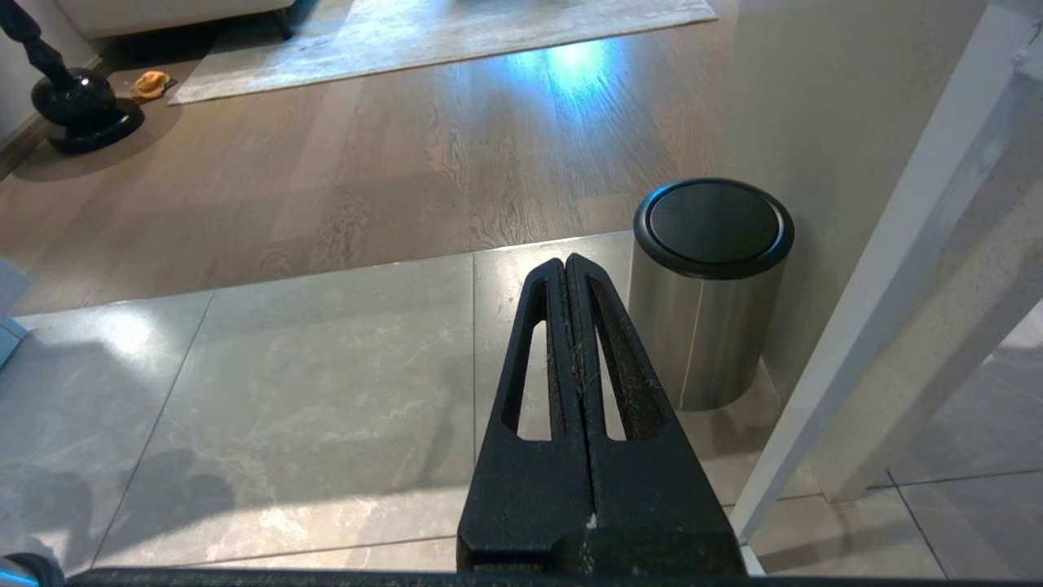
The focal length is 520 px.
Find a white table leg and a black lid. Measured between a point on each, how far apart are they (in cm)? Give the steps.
White table leg: pixel (896, 286), depth: about 26.1 cm
Black lid: pixel (715, 223), depth: about 69.9 cm
Offset in the image plane: about 11.6 cm
Depth offset = 69.9 - 26.1 = 43.8 cm
Distance = sqrt(offset in the image plane^2 + depth offset^2) = sqrt(11.6^2 + 43.8^2) = 45.3 cm
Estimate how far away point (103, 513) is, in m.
0.85
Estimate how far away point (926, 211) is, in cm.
22.2
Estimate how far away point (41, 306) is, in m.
1.21
